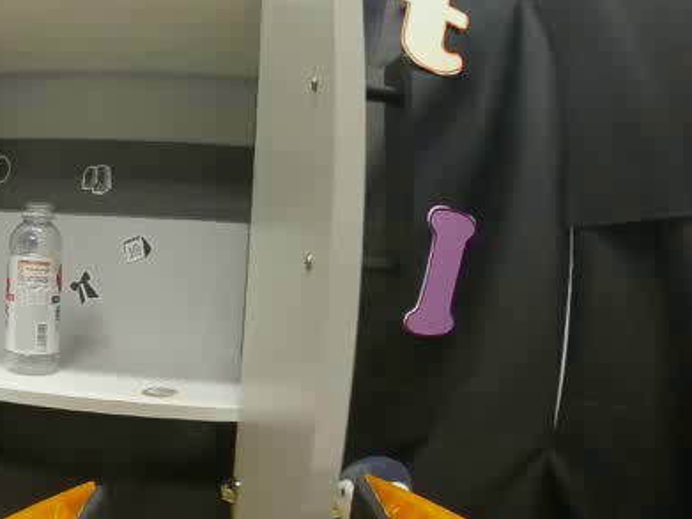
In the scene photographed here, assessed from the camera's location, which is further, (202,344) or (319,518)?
(202,344)

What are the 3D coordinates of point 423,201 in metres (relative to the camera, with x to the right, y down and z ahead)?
(0.184, -0.153, 1.224)

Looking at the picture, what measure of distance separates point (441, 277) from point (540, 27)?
93.0 centimetres

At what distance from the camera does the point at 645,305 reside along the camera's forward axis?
3.476ft

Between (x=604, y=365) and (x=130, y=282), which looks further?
(x=604, y=365)

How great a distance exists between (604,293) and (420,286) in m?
0.478

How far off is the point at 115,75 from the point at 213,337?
466 mm

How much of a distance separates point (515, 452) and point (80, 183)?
1.199 meters

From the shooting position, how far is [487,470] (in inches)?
48.16

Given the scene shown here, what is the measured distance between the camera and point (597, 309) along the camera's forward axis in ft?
3.930

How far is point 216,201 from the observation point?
73.5cm

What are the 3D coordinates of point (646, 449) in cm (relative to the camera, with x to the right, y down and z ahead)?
(70.9, 43.3, 95.5)

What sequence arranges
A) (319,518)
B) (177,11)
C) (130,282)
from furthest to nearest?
(130,282) → (177,11) → (319,518)

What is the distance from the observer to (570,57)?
1.282 m

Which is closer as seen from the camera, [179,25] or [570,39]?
[179,25]

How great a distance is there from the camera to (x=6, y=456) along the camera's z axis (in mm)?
614

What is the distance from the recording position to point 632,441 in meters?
1.001

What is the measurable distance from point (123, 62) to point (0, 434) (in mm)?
654

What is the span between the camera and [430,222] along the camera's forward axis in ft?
3.985

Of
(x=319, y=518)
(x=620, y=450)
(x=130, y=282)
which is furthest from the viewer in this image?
(x=620, y=450)

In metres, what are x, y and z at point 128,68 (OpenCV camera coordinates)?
(-0.289, -0.317, 0.669)

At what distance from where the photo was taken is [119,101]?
0.703m

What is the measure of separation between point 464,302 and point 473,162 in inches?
14.79
